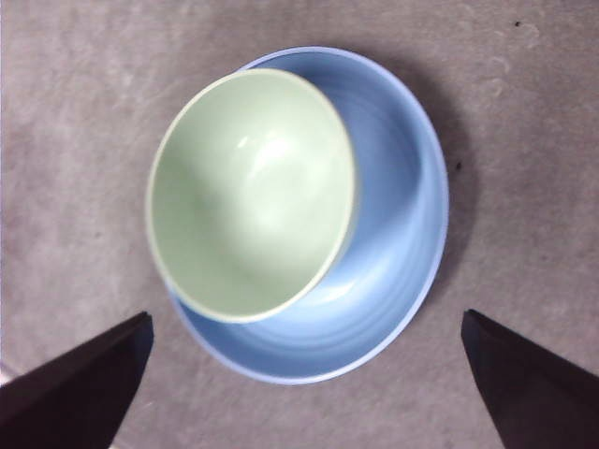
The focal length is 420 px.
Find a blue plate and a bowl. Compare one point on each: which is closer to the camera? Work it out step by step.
Blue plate: at (372, 292), depth ≈ 24.6 cm
Bowl: at (250, 203), depth ≈ 29.1 cm
Compare the depths: 24.6 < 29.1
Closer to the camera: blue plate
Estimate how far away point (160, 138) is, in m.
0.341
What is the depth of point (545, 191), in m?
0.214
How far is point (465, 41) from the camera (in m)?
0.238
